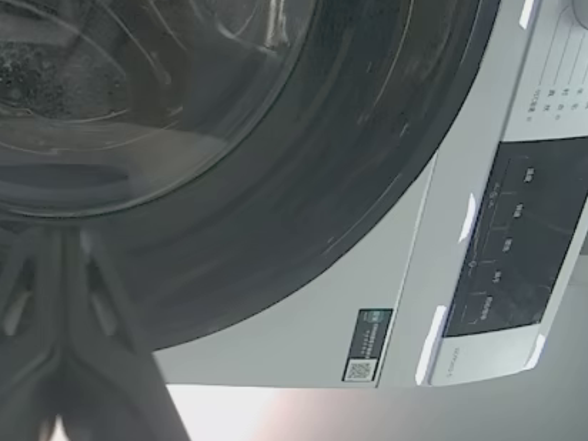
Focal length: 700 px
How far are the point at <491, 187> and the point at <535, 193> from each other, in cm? 3.5 centimeters
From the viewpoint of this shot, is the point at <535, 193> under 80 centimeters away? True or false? True
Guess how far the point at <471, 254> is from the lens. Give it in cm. 55.9 centimeters
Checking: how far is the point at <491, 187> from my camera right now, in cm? 53.5 centimeters
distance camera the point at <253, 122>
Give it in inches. 18.1 inches
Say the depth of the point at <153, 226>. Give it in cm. 46.1 centimeters
